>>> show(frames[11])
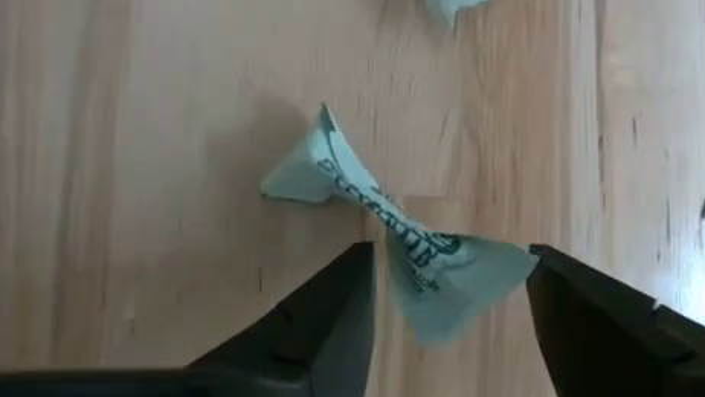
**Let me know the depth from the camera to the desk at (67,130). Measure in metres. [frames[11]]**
About 0.111 metres from the camera.

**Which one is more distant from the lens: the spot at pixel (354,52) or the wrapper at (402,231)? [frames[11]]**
The spot at pixel (354,52) is further.

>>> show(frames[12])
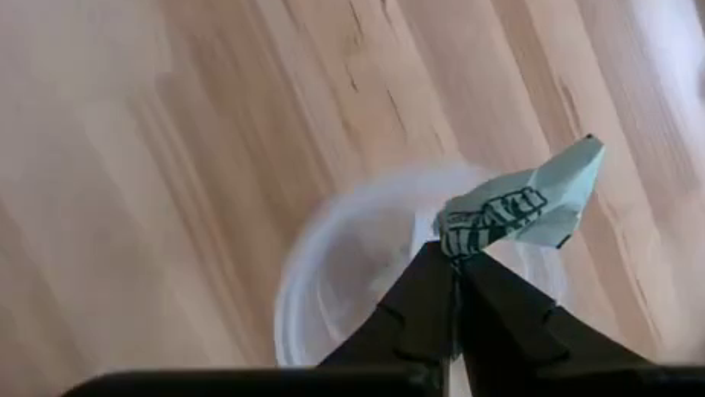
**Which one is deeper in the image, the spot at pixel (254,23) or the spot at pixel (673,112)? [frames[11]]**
the spot at pixel (673,112)

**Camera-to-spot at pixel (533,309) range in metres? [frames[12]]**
0.071 metres or so.

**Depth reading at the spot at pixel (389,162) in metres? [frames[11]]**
Its depth is about 0.126 metres.

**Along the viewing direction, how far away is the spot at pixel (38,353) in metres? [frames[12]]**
I'd say 0.201 metres.

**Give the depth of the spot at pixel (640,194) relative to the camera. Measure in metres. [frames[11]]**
0.142 metres, roughly.

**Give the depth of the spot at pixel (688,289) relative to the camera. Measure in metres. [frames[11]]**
Depth: 0.144 metres.

